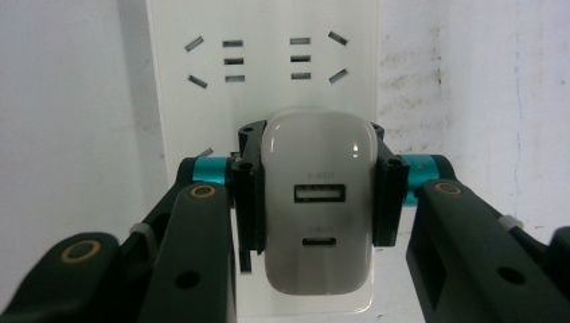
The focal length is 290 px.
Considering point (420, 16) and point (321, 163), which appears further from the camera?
point (420, 16)

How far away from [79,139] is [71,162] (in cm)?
1.3

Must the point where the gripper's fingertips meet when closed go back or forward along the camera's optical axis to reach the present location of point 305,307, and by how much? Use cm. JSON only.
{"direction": "forward", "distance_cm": 2.0}

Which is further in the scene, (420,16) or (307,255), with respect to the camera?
(420,16)

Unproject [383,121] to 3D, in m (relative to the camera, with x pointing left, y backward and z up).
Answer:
(-0.049, -0.145, 0.020)

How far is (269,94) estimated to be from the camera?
113mm

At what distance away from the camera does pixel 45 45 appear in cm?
13.6

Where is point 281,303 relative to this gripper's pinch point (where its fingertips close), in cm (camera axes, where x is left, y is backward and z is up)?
(1.0, -1.9, -5.8)

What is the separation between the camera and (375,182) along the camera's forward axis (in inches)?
3.51

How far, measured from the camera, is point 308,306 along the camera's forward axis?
0.13 m

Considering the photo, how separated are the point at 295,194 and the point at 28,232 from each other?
0.515ft

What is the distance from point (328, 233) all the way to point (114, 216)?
12.1 centimetres

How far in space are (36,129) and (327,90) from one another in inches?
5.65

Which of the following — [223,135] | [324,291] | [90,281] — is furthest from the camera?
[223,135]

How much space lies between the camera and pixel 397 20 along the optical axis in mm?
136

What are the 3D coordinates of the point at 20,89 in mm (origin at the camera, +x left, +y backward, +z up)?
(127, -140, 35)

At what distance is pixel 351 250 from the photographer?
0.09 meters

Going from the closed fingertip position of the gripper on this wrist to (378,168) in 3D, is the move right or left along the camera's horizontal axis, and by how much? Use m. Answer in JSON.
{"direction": "right", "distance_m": 0.019}

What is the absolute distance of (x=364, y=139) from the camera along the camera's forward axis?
0.285 ft

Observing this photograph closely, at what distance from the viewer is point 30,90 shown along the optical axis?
0.460 ft

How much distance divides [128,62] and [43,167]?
0.07 m

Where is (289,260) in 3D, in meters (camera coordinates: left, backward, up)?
(-0.002, -0.093, -0.032)

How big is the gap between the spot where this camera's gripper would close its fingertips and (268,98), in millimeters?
34

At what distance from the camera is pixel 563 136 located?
148 mm

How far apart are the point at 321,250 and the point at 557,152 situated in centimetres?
14.5

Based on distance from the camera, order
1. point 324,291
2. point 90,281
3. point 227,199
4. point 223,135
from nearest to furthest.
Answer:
point 90,281, point 227,199, point 324,291, point 223,135

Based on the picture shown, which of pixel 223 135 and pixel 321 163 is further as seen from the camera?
pixel 223 135
